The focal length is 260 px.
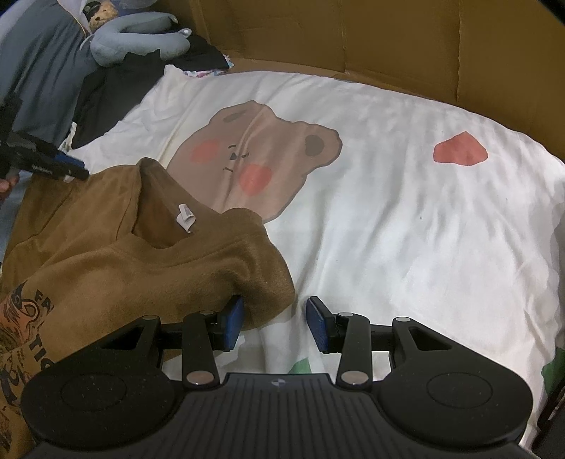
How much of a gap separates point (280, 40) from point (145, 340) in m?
0.602

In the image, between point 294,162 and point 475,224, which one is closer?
point 475,224

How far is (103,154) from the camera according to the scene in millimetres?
348

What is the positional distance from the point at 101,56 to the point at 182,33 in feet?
0.738

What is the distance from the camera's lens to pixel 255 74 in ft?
1.300

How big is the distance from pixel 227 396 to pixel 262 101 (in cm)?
36.0

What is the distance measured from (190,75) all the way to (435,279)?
22.82 inches

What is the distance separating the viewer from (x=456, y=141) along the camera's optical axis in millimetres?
230

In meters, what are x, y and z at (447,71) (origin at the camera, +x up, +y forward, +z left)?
(0.241, 0.262, -0.236)

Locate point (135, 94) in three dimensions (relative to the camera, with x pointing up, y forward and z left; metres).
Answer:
(0.291, 0.401, 0.295)

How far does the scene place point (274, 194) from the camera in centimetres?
22.2

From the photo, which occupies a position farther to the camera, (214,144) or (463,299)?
(214,144)

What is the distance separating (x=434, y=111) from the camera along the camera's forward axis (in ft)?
0.878

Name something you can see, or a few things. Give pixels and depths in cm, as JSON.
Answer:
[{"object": "red heart", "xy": [460, 148], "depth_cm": 22.3}, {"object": "cardboard wall", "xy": [388, 38], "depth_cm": 29.2}, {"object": "grey-blue plush toy", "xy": [134, 38], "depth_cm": 38.3}, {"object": "white bedsheet", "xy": [405, 229], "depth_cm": 18.4}]

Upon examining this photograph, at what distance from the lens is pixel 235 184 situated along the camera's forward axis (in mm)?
236

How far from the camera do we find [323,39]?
380 millimetres

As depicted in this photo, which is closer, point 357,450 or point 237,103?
point 357,450

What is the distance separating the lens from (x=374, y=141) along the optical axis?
0.248 m
